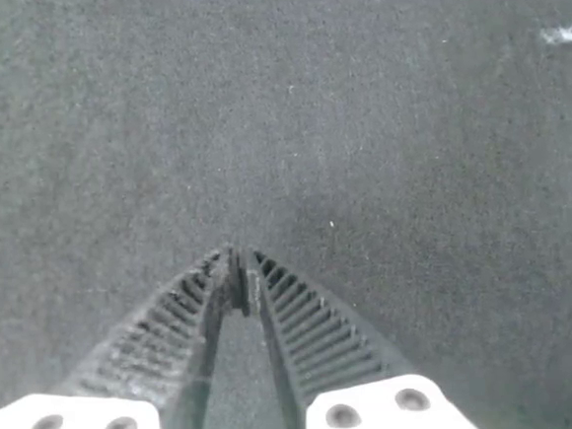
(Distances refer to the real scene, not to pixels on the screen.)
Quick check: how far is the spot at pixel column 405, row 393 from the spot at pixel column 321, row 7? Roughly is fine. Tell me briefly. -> Roughly 13 centimetres.
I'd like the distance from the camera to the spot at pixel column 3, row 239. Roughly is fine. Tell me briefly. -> Its depth is about 15 centimetres.
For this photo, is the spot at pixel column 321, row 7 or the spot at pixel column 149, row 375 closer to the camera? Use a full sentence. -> The spot at pixel column 149, row 375 is nearer the lens.
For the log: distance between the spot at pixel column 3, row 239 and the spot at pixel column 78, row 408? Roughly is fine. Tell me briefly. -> It comes to 10 centimetres.
